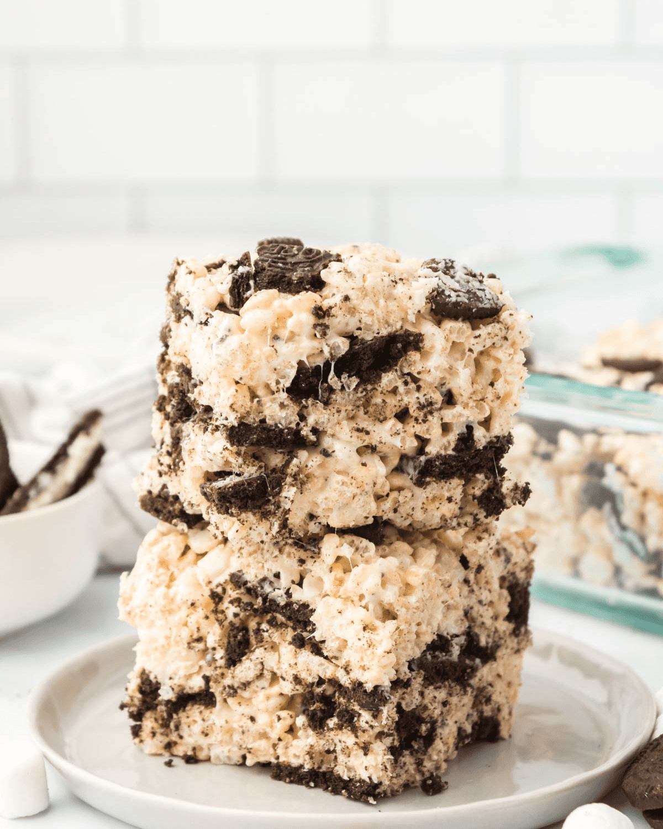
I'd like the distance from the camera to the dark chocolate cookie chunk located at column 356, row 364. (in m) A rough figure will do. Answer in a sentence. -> The depth is 0.38 m.
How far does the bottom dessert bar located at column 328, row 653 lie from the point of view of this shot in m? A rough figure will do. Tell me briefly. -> Maybe 0.39 m.
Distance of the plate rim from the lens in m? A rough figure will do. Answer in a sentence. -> It's 0.37 m away.
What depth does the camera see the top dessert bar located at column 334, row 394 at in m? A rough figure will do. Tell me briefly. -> Close to 0.38 m.
